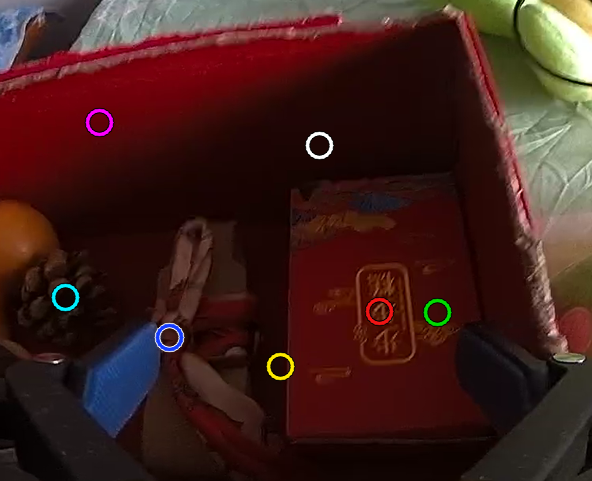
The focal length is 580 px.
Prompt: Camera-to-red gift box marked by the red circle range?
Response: Roughly 24.8 centimetres

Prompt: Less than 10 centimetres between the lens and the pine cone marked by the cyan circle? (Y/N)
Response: N

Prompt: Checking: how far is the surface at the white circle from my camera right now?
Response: Roughly 28.4 centimetres

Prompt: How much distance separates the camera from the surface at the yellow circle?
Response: Roughly 26.2 centimetres

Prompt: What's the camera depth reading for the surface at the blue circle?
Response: Roughly 25.1 centimetres

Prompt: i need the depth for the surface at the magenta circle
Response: Roughly 27.6 centimetres

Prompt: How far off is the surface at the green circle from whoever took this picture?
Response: Roughly 24.3 centimetres

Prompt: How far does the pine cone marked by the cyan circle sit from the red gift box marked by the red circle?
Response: Roughly 15.4 centimetres

